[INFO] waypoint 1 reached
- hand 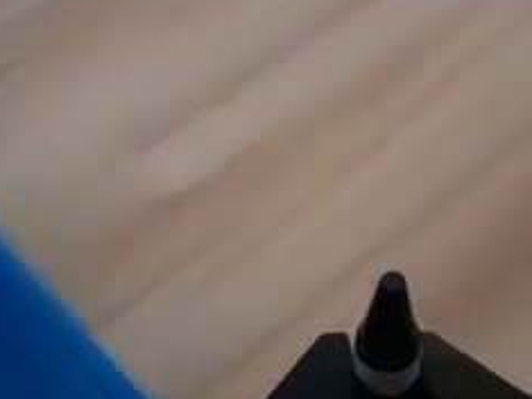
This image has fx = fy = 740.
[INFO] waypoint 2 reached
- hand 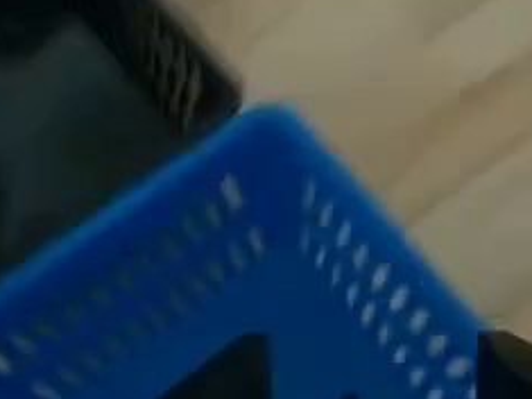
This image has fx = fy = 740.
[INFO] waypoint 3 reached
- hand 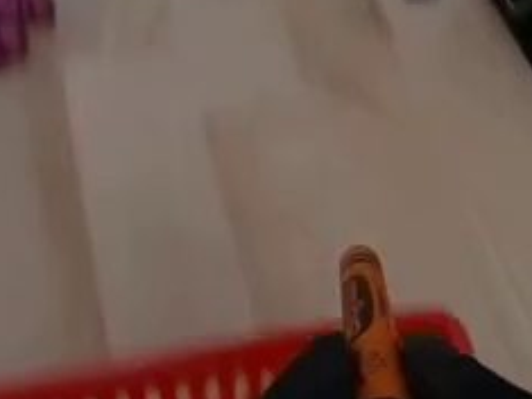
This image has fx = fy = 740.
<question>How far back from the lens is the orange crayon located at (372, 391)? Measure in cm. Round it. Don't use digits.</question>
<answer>nine centimetres</answer>
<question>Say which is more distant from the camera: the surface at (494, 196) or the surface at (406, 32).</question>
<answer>the surface at (406, 32)</answer>
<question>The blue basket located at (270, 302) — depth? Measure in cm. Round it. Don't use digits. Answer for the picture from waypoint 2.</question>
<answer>twenty-two centimetres</answer>
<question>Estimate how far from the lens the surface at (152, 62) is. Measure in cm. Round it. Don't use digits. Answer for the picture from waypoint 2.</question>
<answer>twenty-three centimetres</answer>
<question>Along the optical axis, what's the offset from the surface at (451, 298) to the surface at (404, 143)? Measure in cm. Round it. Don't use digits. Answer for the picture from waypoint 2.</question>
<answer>eight centimetres</answer>
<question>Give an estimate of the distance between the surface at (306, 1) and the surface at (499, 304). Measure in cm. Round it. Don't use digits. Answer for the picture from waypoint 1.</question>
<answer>seventeen centimetres</answer>
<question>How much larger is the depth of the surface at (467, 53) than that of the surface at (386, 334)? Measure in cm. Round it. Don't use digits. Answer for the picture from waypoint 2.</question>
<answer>five centimetres</answer>
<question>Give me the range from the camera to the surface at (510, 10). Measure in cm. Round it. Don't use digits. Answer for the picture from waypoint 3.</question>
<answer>thirty-three centimetres</answer>
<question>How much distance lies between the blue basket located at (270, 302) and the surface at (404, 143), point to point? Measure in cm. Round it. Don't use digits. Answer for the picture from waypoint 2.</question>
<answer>seven centimetres</answer>
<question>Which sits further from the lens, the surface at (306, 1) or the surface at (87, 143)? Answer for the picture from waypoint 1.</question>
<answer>the surface at (306, 1)</answer>
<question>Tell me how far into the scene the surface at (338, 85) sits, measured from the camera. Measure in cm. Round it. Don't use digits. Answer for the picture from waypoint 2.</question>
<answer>twenty-five centimetres</answer>
